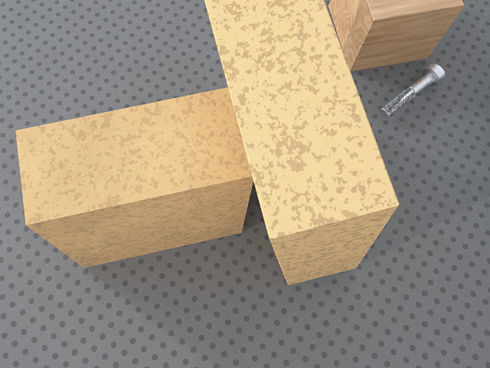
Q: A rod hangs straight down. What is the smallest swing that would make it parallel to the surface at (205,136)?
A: 90°.
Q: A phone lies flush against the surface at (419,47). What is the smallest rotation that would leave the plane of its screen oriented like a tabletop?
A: 90°.
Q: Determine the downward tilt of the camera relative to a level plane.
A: 70°.
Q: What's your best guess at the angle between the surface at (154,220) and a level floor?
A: 90°.
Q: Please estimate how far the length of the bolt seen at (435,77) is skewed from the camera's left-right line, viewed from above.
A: 39°.
